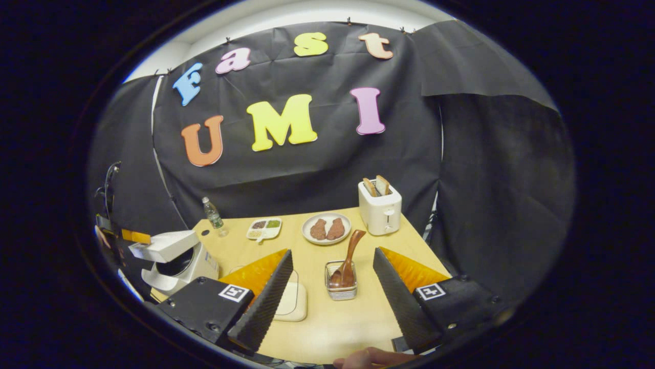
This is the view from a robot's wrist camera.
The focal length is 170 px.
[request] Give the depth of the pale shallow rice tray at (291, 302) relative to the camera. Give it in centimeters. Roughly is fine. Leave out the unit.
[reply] 32
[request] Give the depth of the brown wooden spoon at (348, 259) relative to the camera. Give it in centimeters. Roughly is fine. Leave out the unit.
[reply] 36
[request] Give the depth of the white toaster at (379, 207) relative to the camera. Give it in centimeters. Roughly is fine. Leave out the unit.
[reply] 53
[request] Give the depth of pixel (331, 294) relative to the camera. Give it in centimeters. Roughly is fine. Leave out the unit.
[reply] 32
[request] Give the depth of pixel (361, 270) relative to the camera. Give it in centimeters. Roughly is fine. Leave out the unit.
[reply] 43
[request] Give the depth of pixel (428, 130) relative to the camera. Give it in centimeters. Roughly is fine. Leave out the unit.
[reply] 82
